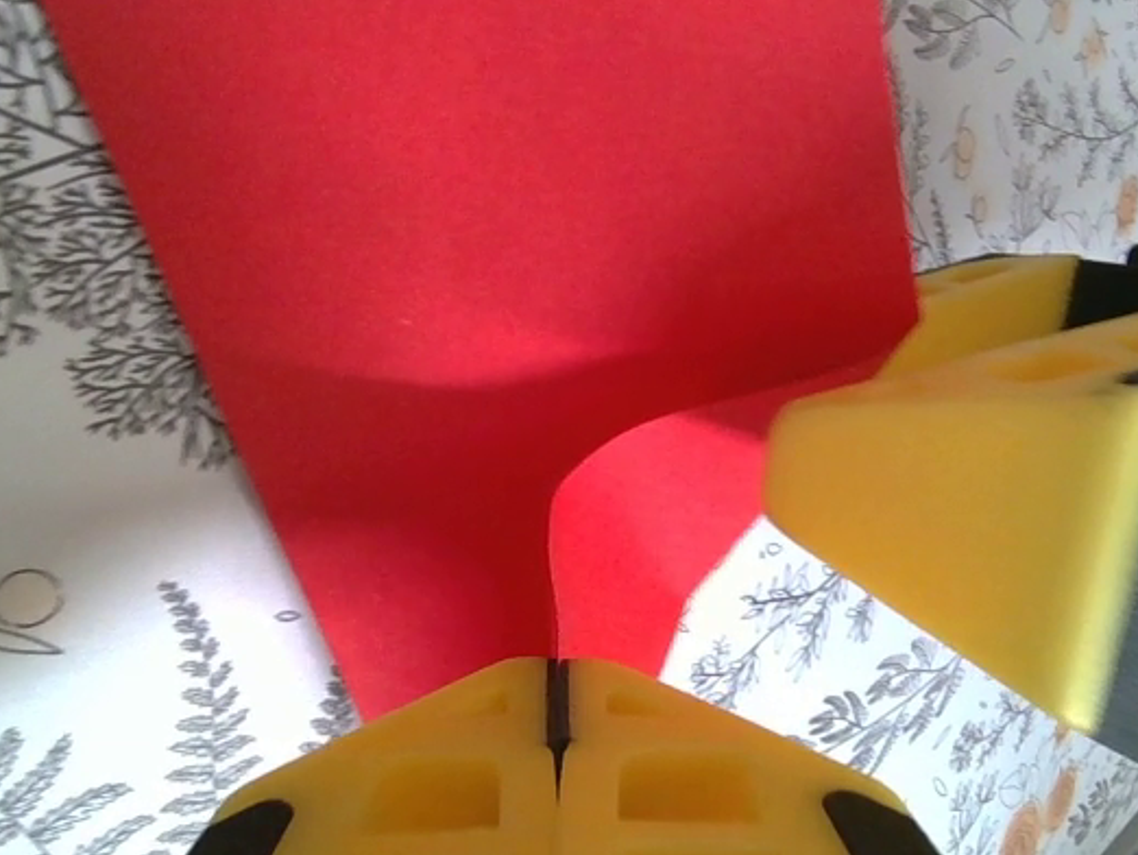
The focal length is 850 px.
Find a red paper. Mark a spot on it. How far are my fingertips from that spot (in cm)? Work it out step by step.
Where the fingertips would meet: pixel (557, 700), depth ≈ 9.4 cm
Red paper: pixel (506, 164), depth ≈ 10.7 cm
Forward = object depth − fingertip depth = 10.7 − 9.4 = 1.3 cm
Right of the fingertips ≈ -0.6 cm
Down from the fingertips ≈ -6.3 cm
Total distance = √(forward² + right² + down²) = √(1.3² + (-0.6)² + (-6.3)²) = 6.5 cm
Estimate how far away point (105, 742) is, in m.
0.11
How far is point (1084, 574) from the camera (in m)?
0.08
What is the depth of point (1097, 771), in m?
0.38
